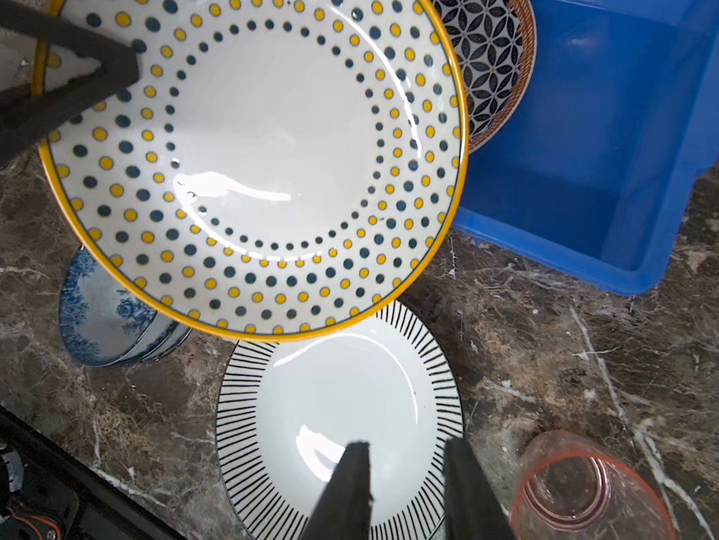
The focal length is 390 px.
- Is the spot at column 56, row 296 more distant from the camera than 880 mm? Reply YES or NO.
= NO
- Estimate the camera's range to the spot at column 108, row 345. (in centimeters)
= 35.3
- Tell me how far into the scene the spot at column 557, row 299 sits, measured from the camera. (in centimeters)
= 30.1
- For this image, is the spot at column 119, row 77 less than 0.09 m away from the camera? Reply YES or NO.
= NO
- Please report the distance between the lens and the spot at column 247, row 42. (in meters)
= 0.206
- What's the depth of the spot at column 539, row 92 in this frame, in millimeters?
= 314
